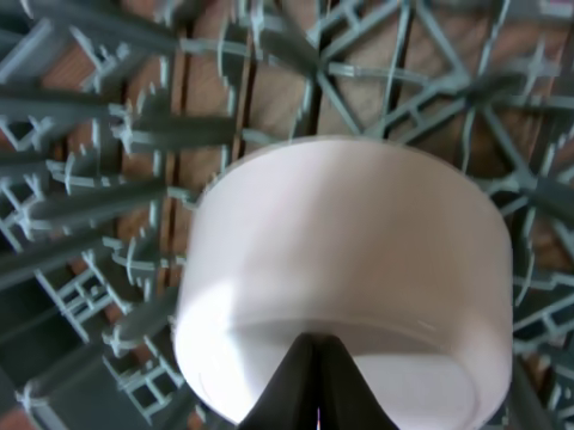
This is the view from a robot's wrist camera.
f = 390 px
Measure how far the dish rack at pixel column 57, row 215 is from the gripper's fingertips. (Unit: cm) Roughly is fine.
Answer: 11 cm
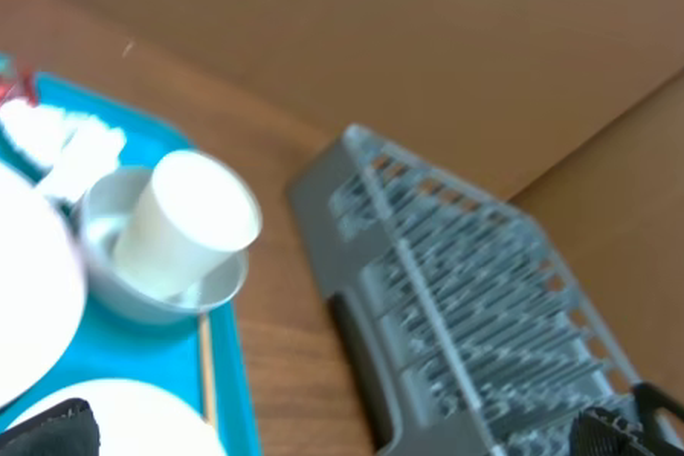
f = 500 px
Measure how far the smaller plate at pixel column 138, row 455 is from the gripper's fingertips. (Unit: cm) Roughly is fine.
Answer: 21 cm
